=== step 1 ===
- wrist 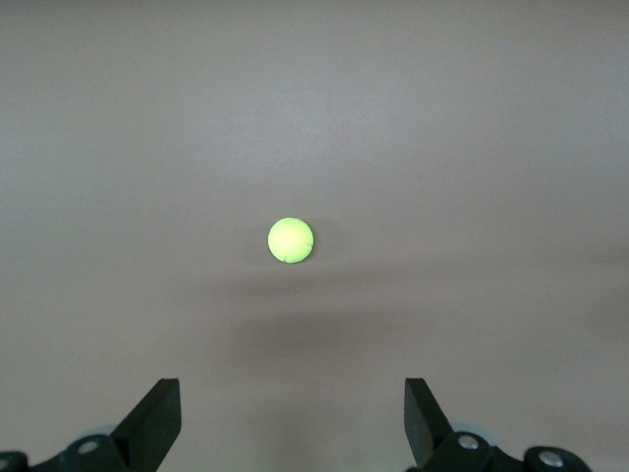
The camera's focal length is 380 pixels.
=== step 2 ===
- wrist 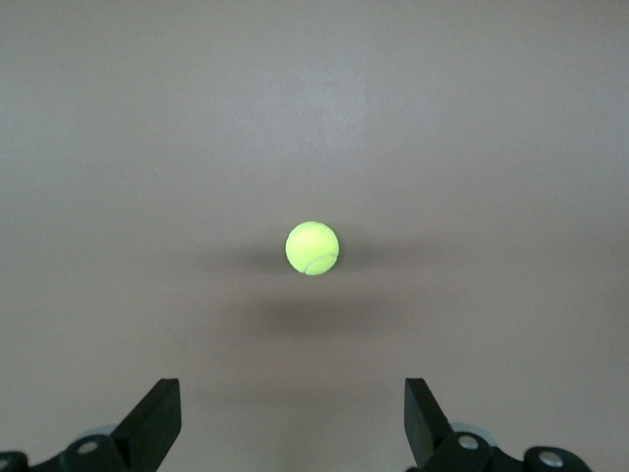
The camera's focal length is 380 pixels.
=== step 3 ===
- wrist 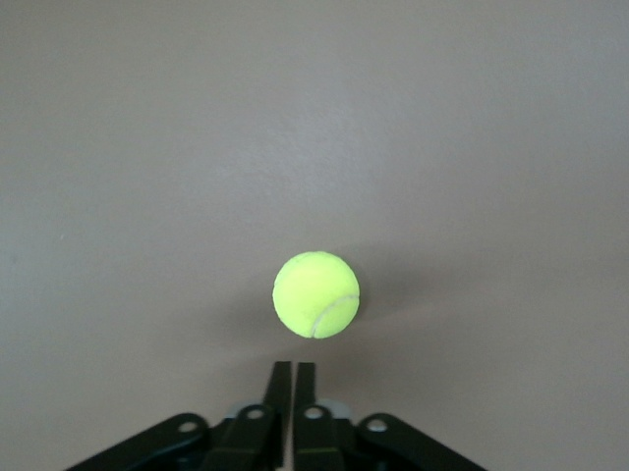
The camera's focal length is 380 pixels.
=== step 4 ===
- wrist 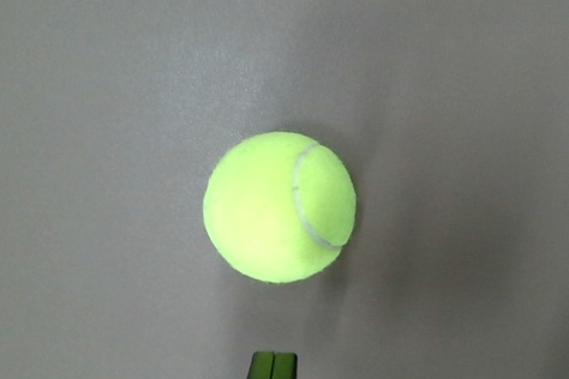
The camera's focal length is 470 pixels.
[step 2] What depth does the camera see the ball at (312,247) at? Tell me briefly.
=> I'd say 0.458 meters.
